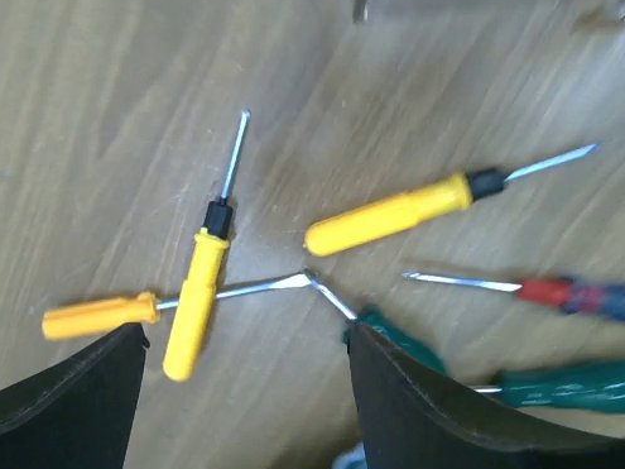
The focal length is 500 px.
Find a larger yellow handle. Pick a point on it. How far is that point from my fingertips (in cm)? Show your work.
Where the fingertips would meet: at (243, 334), depth ≈ 14.9 cm
Larger yellow handle: at (383, 218), depth ≈ 24.0 cm
Ahead = object depth - fingertip depth = 24.0 - 14.9 = 9.1 cm
Right of the fingertips ≈ 6.4 cm
Down from the fingertips ≈ -4.5 cm
Straight-line distance = √(ahead² + right² + down²) = √(9.1² + 6.4² + (-4.5)²) = 12.0 cm
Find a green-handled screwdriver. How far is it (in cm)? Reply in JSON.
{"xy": [605, 386], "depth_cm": 24.4}
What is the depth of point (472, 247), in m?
0.254
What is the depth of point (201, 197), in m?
0.268
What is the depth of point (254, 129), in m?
0.254
